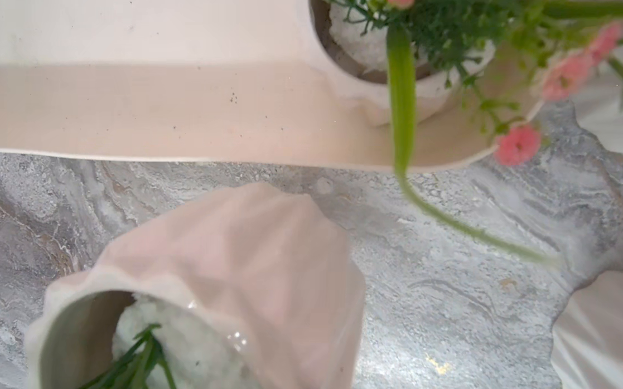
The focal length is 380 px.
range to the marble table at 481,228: 225 mm
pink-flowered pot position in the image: 360,91
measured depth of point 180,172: 255 mm
